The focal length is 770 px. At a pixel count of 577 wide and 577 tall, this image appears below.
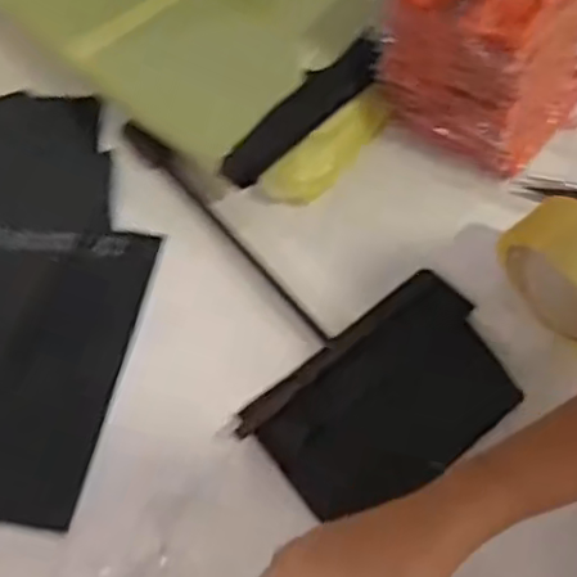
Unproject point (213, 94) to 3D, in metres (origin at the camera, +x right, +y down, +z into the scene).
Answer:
(-0.065, -0.171, 0.669)

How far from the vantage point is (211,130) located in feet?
2.190

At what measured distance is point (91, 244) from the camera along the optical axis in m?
0.659

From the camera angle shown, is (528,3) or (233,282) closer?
(528,3)

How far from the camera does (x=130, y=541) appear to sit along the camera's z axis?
54.6 cm

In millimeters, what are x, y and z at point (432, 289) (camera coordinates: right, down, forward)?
(111, 0, 583)

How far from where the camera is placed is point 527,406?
0.528 meters

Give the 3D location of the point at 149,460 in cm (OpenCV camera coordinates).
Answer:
(-9.3, 11.6, 56.7)

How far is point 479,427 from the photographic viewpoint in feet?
1.745

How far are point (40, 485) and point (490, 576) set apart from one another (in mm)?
395

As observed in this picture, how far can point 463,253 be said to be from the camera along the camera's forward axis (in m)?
0.610

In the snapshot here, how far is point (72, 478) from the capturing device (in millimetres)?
716

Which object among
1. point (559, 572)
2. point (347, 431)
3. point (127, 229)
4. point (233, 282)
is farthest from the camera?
point (127, 229)

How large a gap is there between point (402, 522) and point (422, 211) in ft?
0.956

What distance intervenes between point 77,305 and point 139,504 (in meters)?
0.222

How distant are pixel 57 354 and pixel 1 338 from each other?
0.046m

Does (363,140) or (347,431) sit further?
(363,140)

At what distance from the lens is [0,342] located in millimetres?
701

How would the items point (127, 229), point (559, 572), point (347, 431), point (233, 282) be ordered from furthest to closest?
1. point (127, 229)
2. point (233, 282)
3. point (347, 431)
4. point (559, 572)

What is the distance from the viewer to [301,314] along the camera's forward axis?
1.962 feet

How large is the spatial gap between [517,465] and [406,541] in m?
0.067

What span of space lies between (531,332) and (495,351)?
3.0 cm
